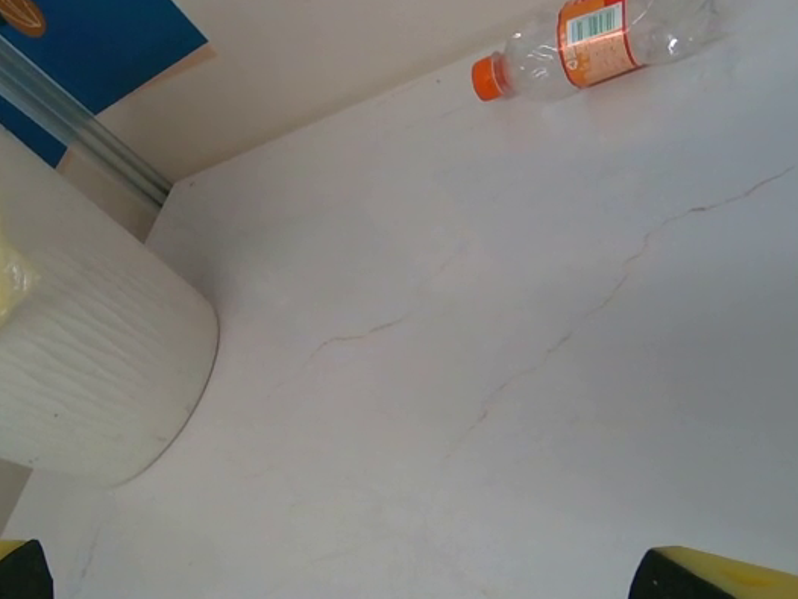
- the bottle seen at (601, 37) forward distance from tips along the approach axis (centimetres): 35.2
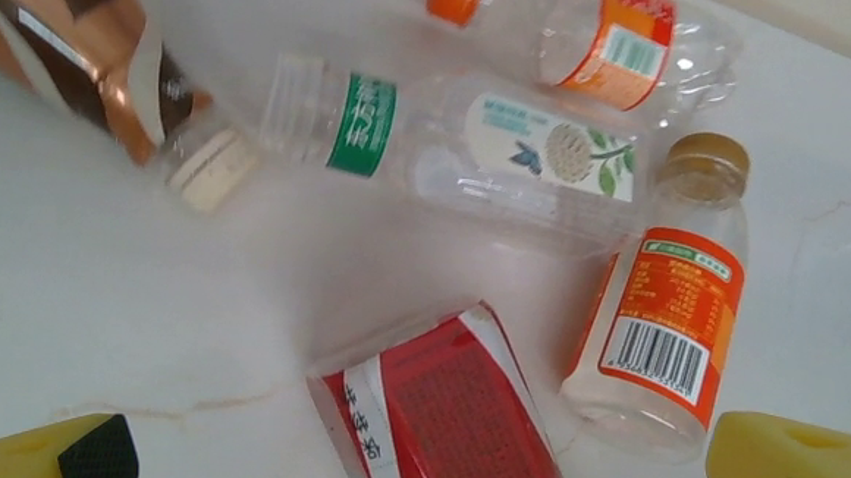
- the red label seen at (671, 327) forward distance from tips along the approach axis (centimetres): 11.9
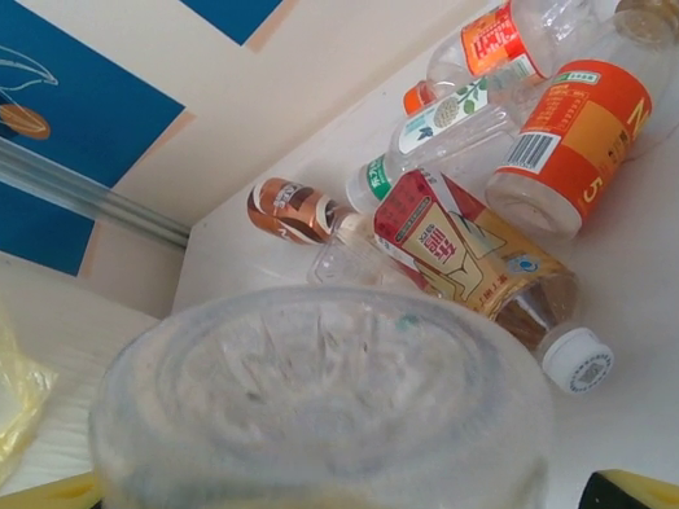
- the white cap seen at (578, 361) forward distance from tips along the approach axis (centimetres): 13.5
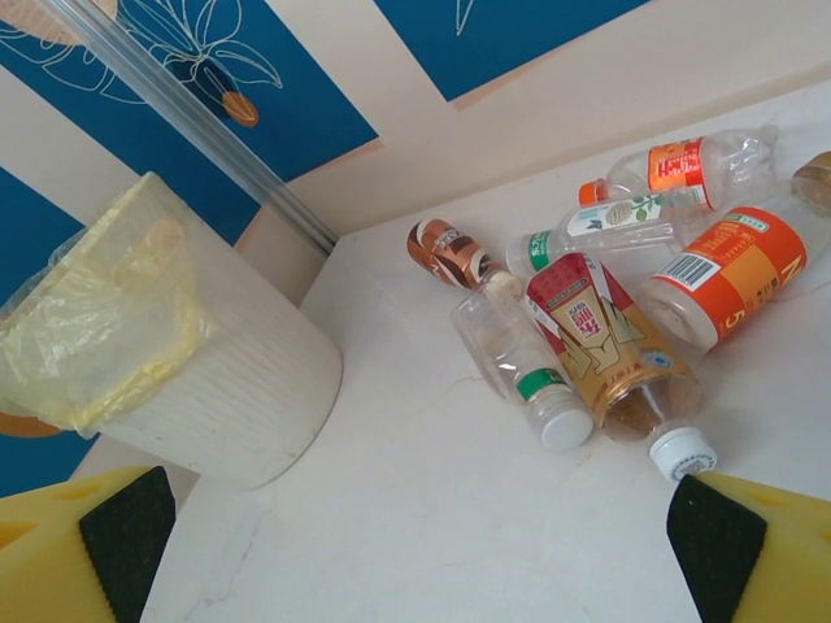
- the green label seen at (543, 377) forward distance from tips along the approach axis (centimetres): 23.8
